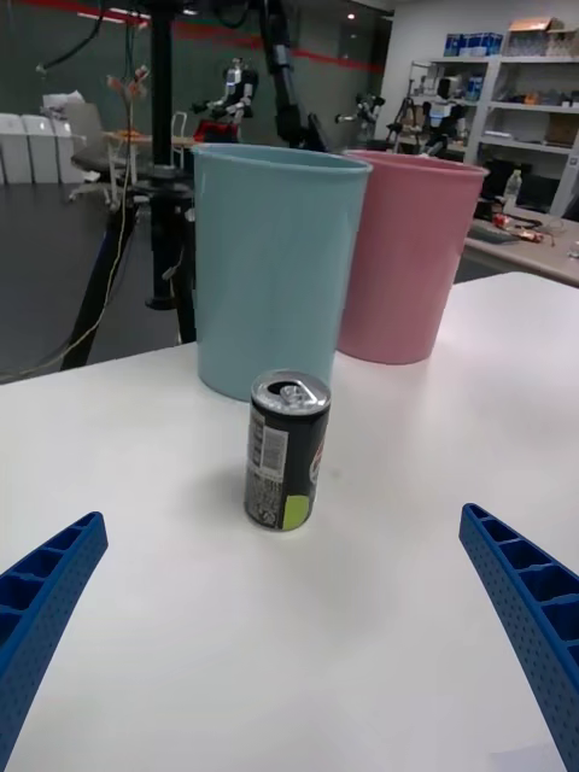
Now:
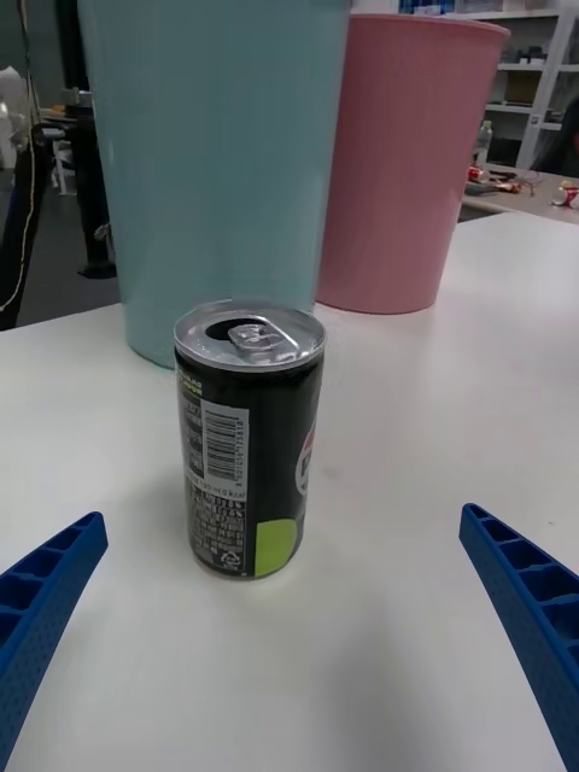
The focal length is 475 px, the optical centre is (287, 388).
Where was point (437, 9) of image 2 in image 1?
[482, 50]
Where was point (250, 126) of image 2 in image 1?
[298, 251]
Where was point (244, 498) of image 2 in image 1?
[281, 481]
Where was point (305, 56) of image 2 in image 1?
[336, 210]
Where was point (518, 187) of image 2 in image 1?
[540, 237]
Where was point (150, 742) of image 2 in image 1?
[225, 599]
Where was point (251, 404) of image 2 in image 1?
[289, 430]
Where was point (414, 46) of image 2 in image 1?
[415, 185]
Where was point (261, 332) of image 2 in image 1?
[297, 391]
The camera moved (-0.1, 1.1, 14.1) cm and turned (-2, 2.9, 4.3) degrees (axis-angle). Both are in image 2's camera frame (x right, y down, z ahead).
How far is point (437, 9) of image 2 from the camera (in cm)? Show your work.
Match in image 1: (482, 50)
Lens distortion: small
Without the rotation = (482, 50) rotated by (2, -2.9, -4.3) degrees = (433, 18)
Parallax in y = 18 - 9 = 9 px, too small to triangulate
Estimated depth ≈ 614.1 cm
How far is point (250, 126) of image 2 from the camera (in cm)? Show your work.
Match in image 1: (298, 251)
Lens distortion: small
Without the rotation = (298, 251) rotated by (2, -2.9, -4.3) degrees = (263, 233)
Parallax in y = 233 - 126 = 107 px
Pixels from centre = 233 - 388 = -155 px
Depth = (focal length · move down - pixels from centre · move ahead) / parallax = (475 · 1.1 - (-155) · 14.1) / 107 = (522.5 - (-2185.5)) / 107 = 2708 / 107 = 25.3 cm
